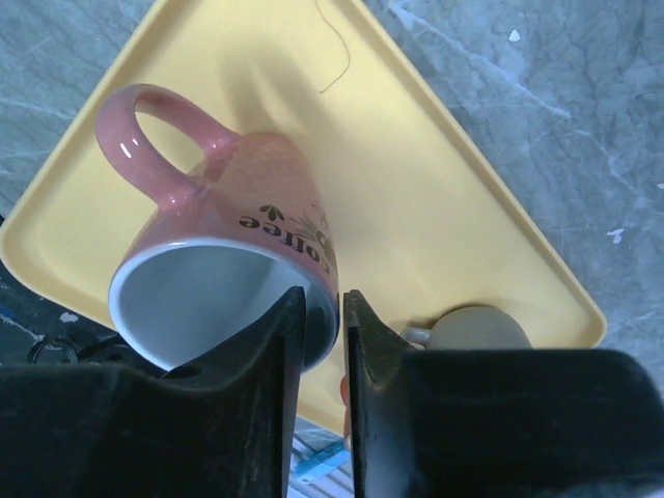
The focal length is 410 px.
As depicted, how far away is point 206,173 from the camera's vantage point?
0.440ft

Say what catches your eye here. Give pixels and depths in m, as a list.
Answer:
- yellow tray (436, 208): 0.205 m
- pink cup (239, 208): 0.116 m

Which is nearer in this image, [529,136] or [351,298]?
[351,298]

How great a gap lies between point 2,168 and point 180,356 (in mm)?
135

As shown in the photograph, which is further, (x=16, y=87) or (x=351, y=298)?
(x=16, y=87)

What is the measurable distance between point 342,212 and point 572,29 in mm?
121

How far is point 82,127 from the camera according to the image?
6.39 inches

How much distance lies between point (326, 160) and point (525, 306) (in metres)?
0.160

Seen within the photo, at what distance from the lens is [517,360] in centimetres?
3.4

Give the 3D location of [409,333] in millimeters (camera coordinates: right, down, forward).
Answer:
(43, 54, 253)

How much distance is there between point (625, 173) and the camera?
0.647 ft

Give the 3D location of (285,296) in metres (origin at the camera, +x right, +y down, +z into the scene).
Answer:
(-0.018, 0.016, 0.133)

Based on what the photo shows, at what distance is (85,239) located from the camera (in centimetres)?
21.3

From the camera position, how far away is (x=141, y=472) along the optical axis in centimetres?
3.4

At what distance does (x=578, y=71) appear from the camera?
0.165 metres

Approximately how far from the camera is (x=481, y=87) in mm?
169

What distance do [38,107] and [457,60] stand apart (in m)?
0.174

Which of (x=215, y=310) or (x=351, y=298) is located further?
(x=215, y=310)
